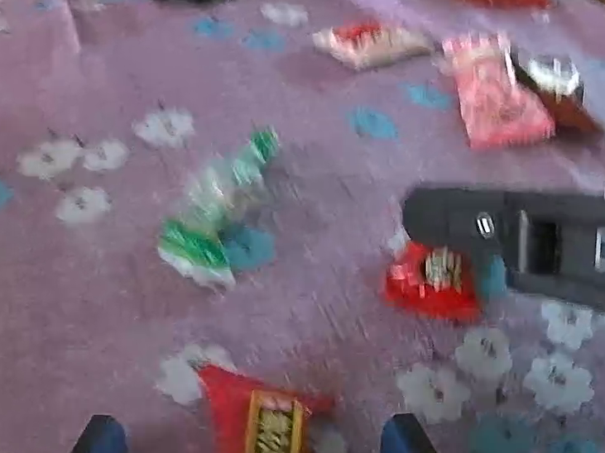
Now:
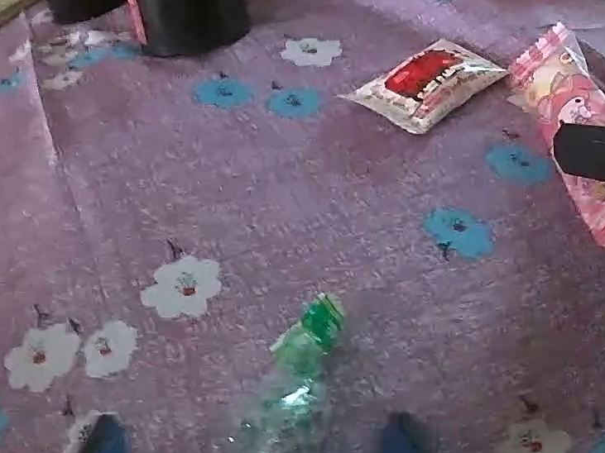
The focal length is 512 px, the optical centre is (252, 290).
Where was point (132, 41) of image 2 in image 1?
out of view
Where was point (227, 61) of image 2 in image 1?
[219, 10]
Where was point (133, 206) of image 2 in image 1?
[136, 82]
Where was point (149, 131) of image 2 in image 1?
[154, 43]
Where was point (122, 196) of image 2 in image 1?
[129, 76]
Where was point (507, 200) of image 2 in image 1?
[413, 115]
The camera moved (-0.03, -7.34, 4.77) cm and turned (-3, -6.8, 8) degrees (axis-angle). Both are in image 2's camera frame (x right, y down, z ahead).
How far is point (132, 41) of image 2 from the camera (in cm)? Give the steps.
In image 1: out of view, so can't triangulate
Depth ≈ 24.1 cm
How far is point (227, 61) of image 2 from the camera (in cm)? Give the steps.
In image 1: (219, 10)
Lens distortion: too large to triangulate
Depth ≈ 21.9 cm
